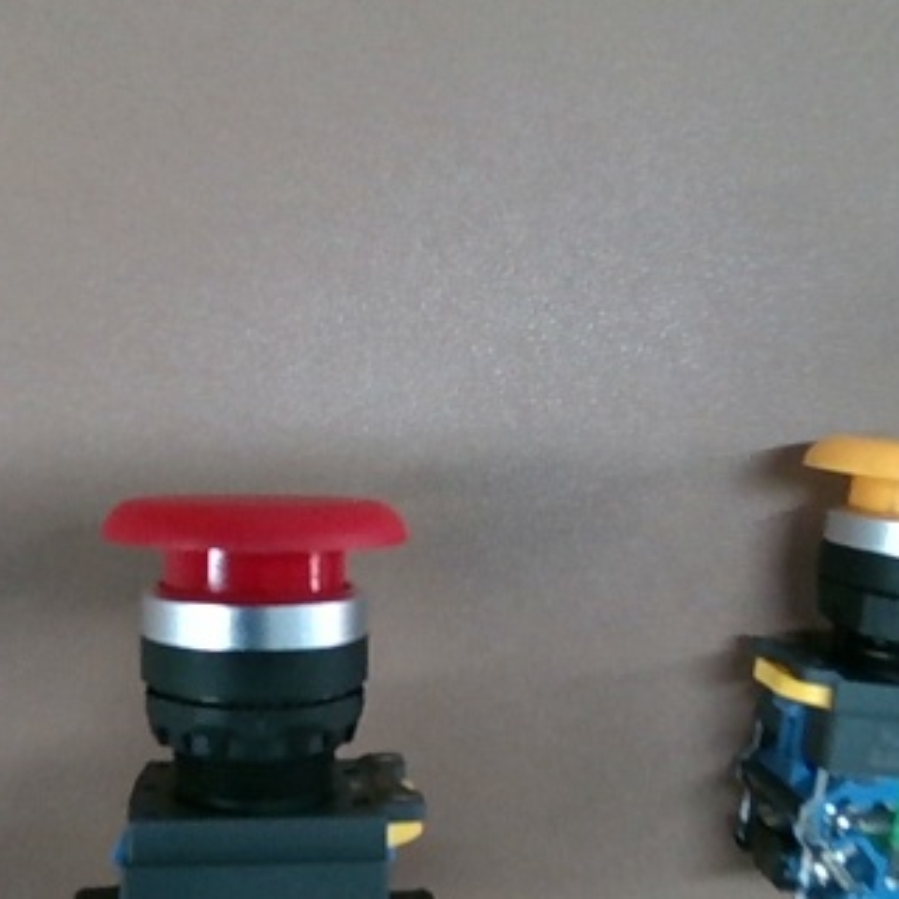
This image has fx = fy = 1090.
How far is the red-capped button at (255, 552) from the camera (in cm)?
14.3
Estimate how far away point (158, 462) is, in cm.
19.4
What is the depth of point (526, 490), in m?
0.20
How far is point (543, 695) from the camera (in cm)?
19.9
